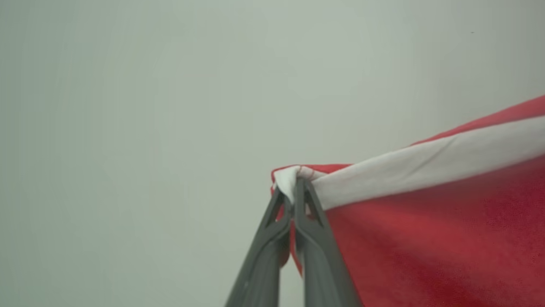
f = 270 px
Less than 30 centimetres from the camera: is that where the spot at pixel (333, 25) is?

No.

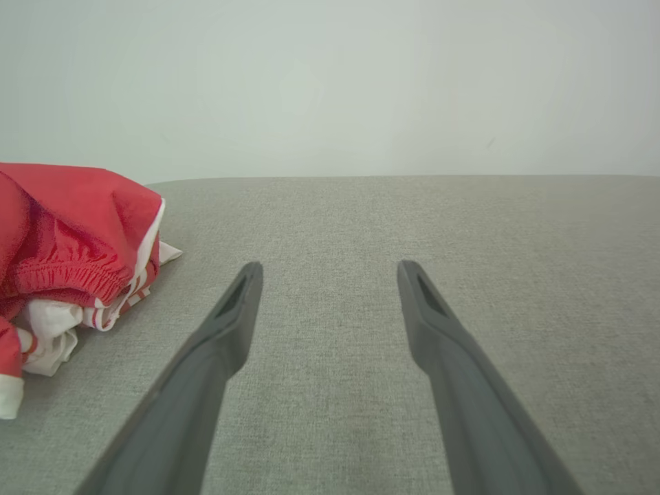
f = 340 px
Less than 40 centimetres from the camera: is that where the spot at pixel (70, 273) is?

Yes.

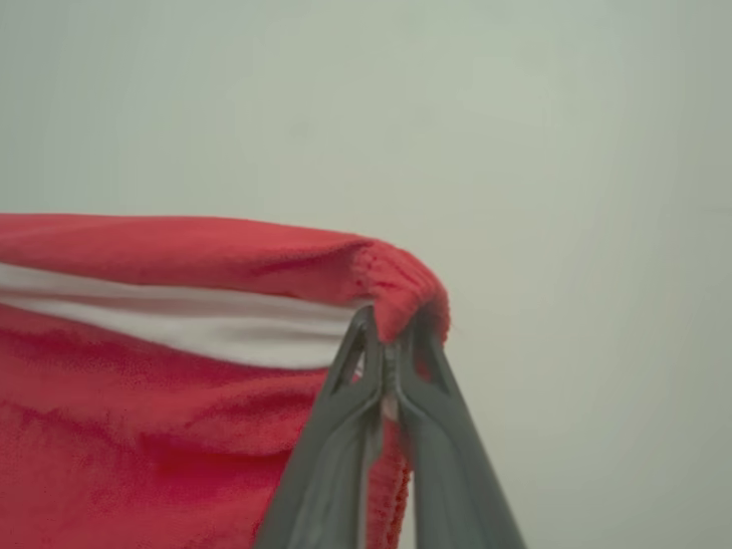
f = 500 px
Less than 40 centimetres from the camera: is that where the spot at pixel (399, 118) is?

No.

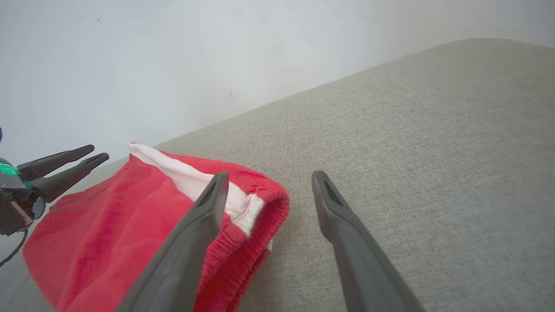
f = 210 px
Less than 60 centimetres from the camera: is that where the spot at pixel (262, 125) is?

Yes.

